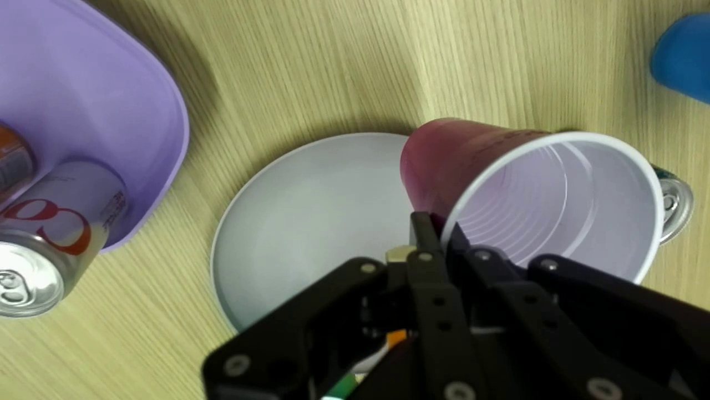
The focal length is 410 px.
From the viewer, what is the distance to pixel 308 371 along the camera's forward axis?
9.0 centimetres

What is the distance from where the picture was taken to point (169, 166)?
0.30 metres

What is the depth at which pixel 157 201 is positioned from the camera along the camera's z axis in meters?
0.30

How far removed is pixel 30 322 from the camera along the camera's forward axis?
1.221 feet

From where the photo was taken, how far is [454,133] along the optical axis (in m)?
0.20

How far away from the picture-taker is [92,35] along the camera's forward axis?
26.8cm

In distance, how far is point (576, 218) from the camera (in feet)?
0.61

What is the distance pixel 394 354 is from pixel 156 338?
1.250 feet

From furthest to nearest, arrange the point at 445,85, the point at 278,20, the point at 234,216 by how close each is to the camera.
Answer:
the point at 234,216
the point at 445,85
the point at 278,20

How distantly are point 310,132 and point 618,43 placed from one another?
244 mm

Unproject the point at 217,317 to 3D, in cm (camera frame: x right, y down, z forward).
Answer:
(-13.6, 11.3, 39.3)

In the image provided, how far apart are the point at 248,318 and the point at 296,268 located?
2.72 inches

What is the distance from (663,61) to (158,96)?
1.233ft

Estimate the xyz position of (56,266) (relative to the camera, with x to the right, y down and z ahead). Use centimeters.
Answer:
(-16.5, 3.6, 22.4)

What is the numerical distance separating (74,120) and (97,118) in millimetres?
16

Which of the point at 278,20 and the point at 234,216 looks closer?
the point at 278,20

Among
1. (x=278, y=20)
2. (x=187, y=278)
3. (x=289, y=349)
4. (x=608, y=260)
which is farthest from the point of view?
(x=187, y=278)

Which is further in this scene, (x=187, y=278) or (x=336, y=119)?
(x=187, y=278)

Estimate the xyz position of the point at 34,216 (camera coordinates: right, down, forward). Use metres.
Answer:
(-0.185, 0.009, 0.233)

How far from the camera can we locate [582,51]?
1.016ft

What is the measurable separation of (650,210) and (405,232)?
0.23m

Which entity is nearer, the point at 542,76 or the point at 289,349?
the point at 289,349

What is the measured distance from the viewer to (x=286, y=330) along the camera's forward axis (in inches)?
3.78
